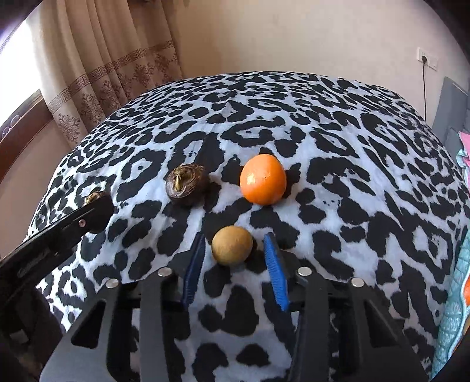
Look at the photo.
Operator: Would a line sliding down from the top of the photo reach the tan round fruit at x=232, y=245 before the orange at x=263, y=179?
Robot: no
Operator: If a waterline drawn on the image rose steadily from its bottom edge, which of the tan round fruit at x=232, y=245 or the orange at x=263, y=179 would it reach first?
Robot: the tan round fruit
